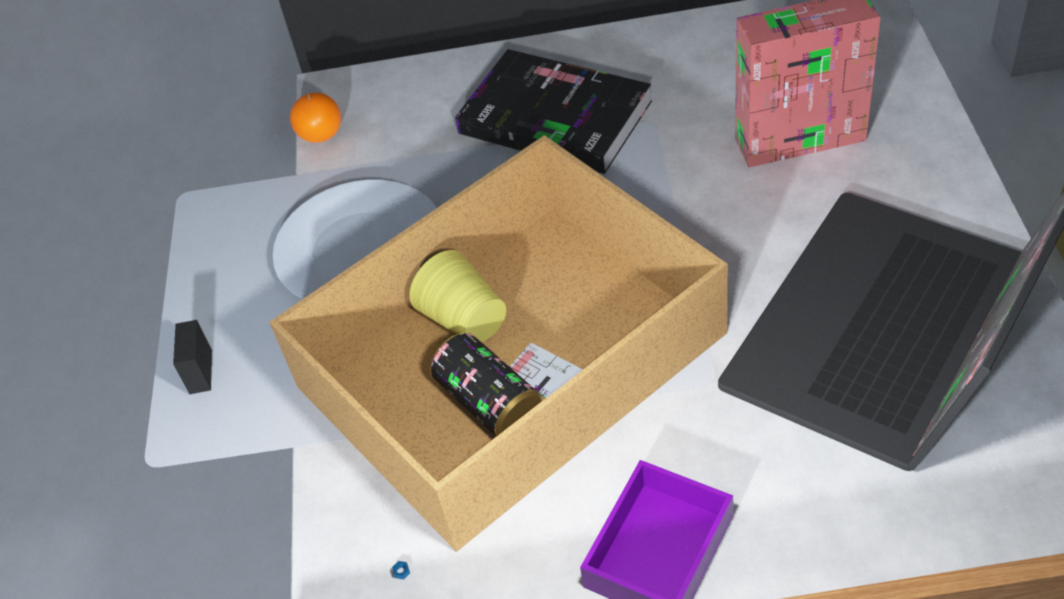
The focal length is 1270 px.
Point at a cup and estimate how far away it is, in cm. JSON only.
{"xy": [457, 296], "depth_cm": 142.7}
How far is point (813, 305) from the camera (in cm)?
144.4
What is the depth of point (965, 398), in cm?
116.9
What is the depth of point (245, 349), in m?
1.51
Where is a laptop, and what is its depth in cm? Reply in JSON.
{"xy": [886, 328], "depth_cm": 141.1}
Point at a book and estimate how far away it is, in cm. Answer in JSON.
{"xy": [555, 108], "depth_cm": 168.4}
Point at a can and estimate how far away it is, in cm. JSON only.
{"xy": [482, 382], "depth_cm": 135.7}
